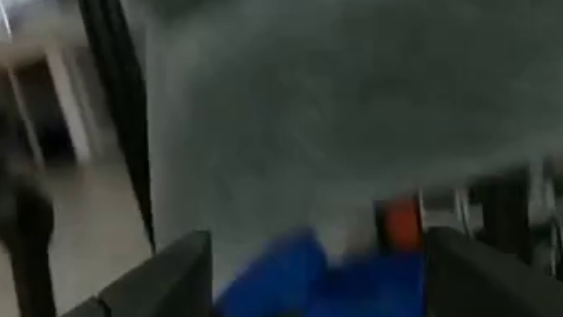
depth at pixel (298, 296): 2463 mm
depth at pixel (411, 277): 2545 mm
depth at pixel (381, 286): 2613 mm
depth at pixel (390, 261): 2599 mm
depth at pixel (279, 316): 2541 mm
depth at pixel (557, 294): 74 mm
